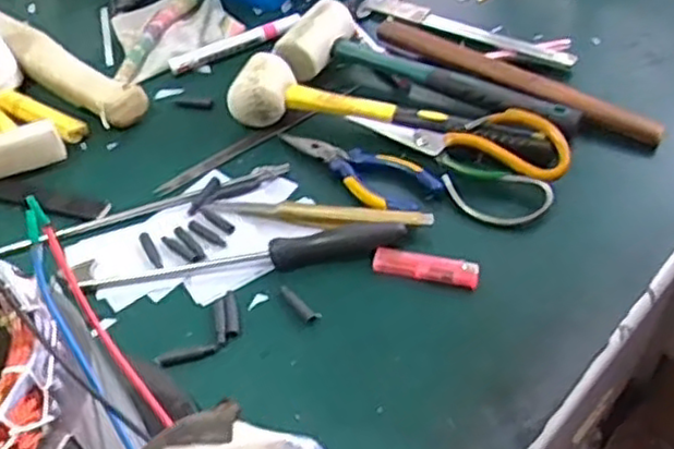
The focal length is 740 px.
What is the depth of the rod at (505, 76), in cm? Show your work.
Edges: (378, 26), (663, 138)
True size parallel to the image plane ≈ 28.2 cm
Size in the image = √((663 - 378)² + (138 - 26)²) = 306 px
Depth = focal length · true size / size in the image = 740 · 28.2 / 306 = 68.2 cm
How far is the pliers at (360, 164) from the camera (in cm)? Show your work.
Edges: (294, 149), (441, 181)
True size parallel to the image plane ≈ 12.7 cm
Size in the image = √((441 - 294)² + (181 - 149)²) = 150 px
Depth = focal length · true size / size in the image = 740 · 12.7 / 150 = 62.7 cm
